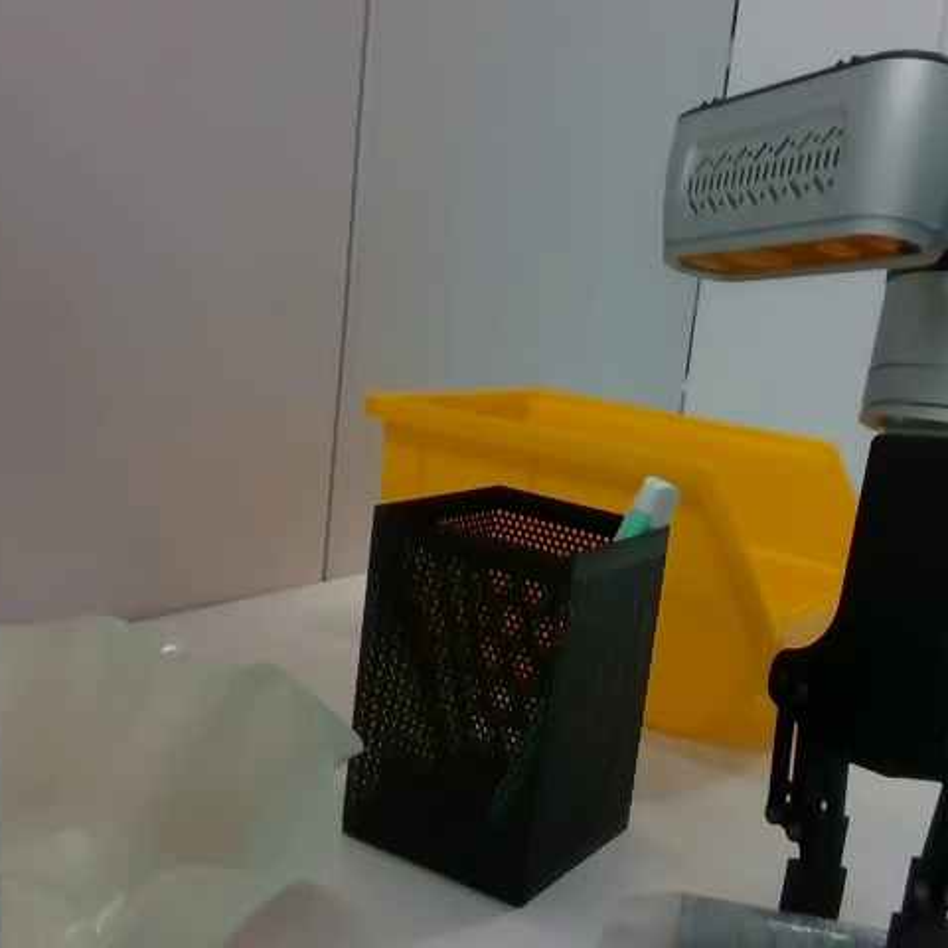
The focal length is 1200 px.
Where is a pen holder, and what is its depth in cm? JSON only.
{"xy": [508, 632], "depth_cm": 35.7}
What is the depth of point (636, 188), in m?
0.882
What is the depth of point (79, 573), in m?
0.550
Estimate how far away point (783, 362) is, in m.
0.966
